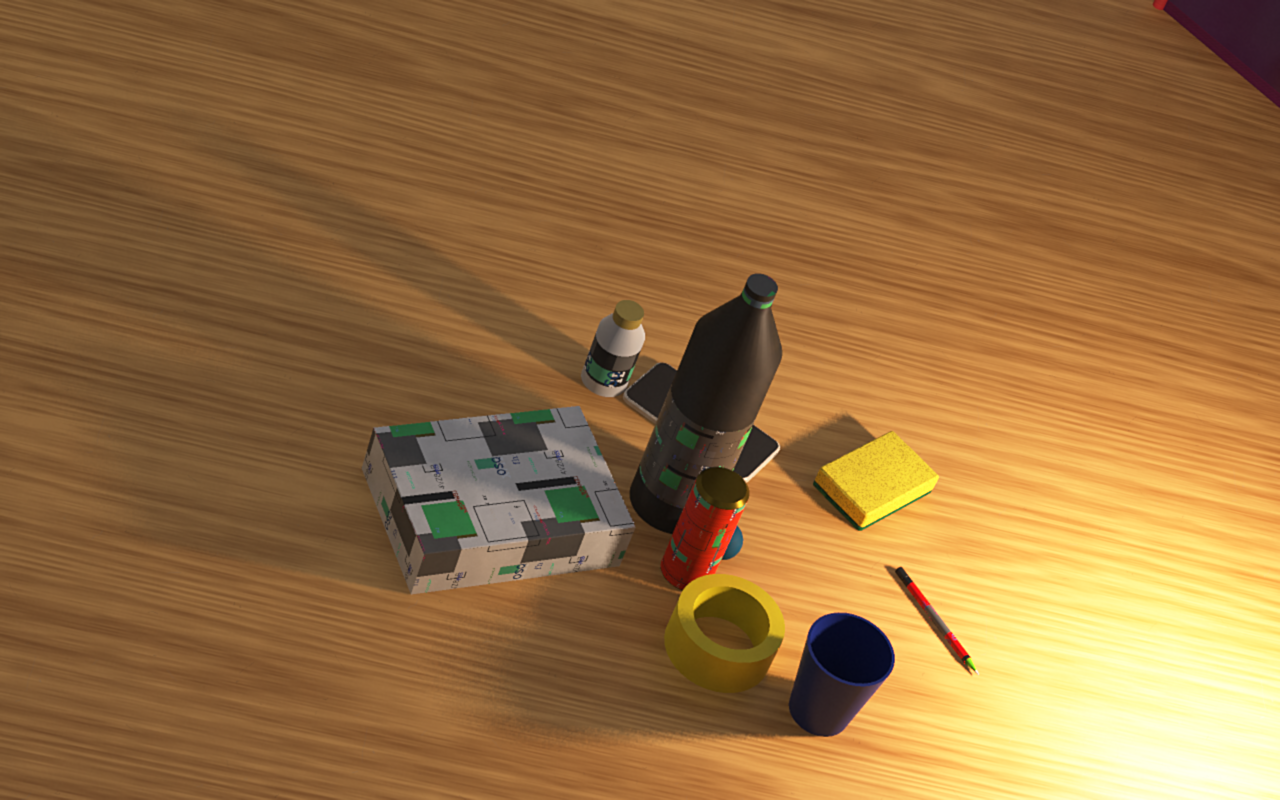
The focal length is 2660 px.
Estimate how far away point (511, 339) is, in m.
2.774
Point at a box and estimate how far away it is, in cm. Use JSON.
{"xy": [496, 498], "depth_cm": 253.4}
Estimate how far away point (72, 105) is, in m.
2.838
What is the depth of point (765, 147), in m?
3.102
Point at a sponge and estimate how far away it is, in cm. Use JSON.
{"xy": [875, 480], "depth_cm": 273.7}
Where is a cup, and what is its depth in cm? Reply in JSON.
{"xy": [839, 672], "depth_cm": 254.5}
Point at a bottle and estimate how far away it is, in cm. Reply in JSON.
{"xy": [614, 350], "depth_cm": 270.6}
